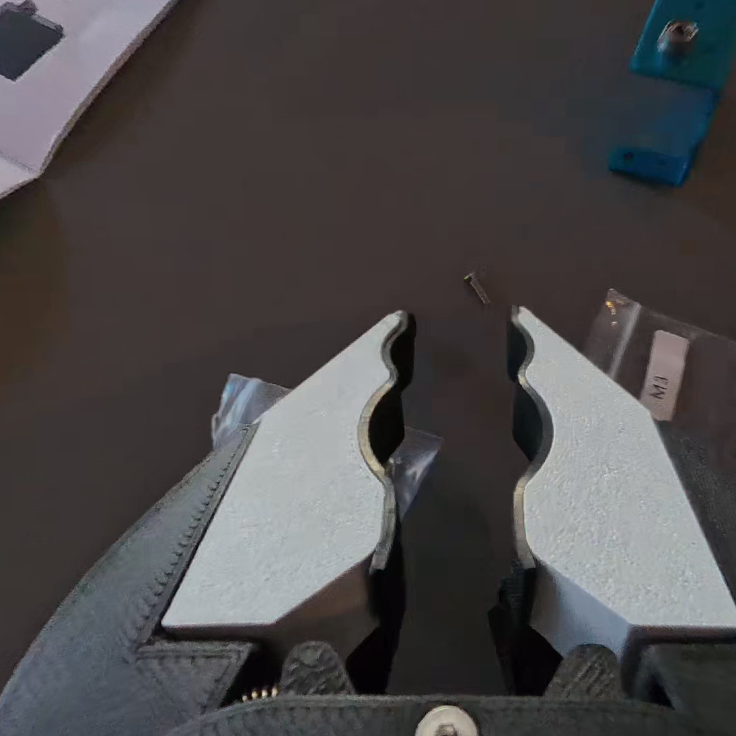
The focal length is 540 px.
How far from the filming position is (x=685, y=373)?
0.472 feet

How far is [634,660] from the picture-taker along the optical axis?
0.059m

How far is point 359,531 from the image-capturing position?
0.077 m

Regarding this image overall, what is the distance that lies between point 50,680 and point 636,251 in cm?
16.1

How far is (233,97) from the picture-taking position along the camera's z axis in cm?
18.2

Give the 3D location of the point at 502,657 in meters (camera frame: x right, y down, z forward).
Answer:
(0.035, 0.074, 0.135)

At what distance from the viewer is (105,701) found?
2.50 inches

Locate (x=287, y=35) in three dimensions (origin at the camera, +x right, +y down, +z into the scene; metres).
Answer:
(-0.024, -0.109, 0.185)

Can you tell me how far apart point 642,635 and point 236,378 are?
4.95 inches

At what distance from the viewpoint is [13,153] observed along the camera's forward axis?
0.184 m

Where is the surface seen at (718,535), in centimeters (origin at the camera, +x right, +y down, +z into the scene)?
(4.8, 2.3, 6.6)

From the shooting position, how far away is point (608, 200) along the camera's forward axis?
0.521 ft

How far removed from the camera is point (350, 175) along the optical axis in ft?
0.561

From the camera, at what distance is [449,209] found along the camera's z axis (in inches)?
6.48

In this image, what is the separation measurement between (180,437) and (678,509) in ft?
0.421
